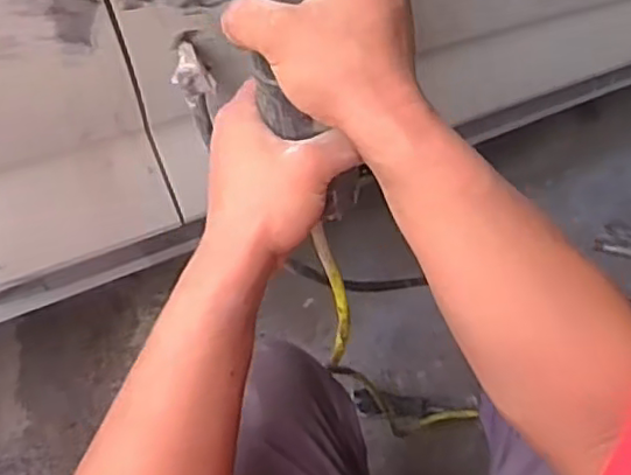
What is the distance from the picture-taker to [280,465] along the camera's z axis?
524 mm

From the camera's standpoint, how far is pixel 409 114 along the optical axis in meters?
0.358

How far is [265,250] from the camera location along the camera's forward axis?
0.409 m

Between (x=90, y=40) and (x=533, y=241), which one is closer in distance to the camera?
(x=533, y=241)

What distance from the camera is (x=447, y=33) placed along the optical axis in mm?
768

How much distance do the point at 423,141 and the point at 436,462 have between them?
0.654 meters

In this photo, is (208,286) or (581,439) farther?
(208,286)

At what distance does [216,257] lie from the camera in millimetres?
410

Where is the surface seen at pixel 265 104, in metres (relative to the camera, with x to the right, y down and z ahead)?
(-0.029, -0.079, 0.424)

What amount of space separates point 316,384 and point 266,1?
326mm

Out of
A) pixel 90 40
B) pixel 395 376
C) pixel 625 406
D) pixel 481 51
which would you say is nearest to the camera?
pixel 625 406

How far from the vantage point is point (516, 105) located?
83.7 cm

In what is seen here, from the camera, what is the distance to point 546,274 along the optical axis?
362 millimetres

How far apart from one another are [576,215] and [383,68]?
85.1 centimetres

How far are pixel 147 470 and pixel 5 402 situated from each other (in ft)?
2.563

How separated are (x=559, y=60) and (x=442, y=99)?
0.149 meters

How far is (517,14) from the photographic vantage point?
0.745 meters

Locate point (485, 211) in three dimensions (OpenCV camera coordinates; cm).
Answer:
(8.8, -1.3, 36.0)

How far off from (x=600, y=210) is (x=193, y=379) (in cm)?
87.5

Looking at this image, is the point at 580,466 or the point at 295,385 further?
the point at 295,385

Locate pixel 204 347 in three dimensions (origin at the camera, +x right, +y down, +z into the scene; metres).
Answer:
(-0.059, 0.059, 0.403)

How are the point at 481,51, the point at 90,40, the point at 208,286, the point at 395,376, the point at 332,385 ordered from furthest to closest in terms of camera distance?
the point at 395,376 → the point at 481,51 → the point at 332,385 → the point at 90,40 → the point at 208,286

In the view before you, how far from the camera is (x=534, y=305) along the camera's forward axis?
362 mm
